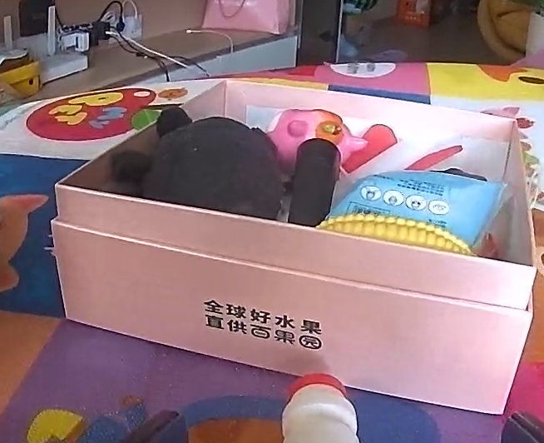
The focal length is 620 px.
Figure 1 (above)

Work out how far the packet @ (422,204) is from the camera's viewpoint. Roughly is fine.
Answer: 0.27 metres
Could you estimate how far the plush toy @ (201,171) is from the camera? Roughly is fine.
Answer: 0.29 metres
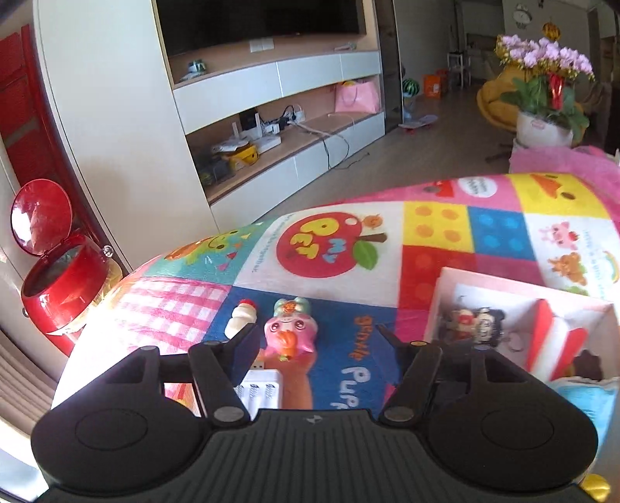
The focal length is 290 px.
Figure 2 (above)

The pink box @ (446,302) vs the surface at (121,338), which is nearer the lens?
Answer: the pink box @ (446,302)
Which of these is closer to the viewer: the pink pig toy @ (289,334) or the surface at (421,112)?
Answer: the pink pig toy @ (289,334)
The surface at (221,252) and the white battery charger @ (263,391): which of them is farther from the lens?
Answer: the surface at (221,252)
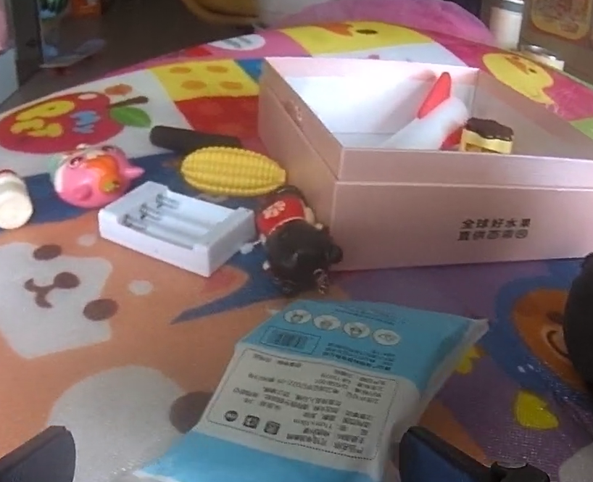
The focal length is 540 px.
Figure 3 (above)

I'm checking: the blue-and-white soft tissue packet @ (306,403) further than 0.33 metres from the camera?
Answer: no
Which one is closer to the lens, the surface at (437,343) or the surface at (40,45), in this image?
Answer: the surface at (437,343)
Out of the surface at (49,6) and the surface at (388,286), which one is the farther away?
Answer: the surface at (49,6)
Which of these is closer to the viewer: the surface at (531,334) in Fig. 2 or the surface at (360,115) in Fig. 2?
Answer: the surface at (531,334) in Fig. 2
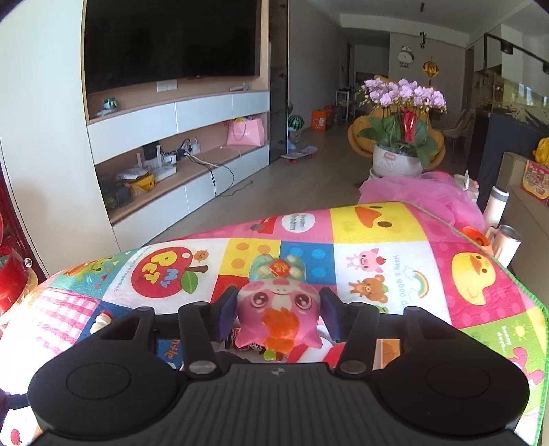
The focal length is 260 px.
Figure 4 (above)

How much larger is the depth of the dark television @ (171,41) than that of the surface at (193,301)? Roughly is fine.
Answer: 0.76 metres
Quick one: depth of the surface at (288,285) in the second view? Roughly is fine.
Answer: 0.34 metres
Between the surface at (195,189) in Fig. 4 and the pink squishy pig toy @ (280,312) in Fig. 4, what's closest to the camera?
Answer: the pink squishy pig toy @ (280,312) in Fig. 4
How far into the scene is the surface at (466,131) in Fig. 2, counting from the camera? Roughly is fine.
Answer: 2.17 metres
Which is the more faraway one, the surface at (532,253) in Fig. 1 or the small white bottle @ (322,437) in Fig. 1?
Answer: the surface at (532,253) in Fig. 1
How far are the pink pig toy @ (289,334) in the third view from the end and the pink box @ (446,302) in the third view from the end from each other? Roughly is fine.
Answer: 0.14 metres
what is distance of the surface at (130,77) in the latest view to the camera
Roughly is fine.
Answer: 1.01 metres
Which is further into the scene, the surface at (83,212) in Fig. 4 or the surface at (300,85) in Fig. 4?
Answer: the surface at (300,85) in Fig. 4
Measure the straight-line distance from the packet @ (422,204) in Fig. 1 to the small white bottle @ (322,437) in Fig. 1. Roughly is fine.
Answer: 0.13 metres
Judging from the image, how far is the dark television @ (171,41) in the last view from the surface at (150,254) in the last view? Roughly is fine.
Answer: 1.43 metres
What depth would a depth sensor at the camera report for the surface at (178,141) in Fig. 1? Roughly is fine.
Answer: 0.31 metres
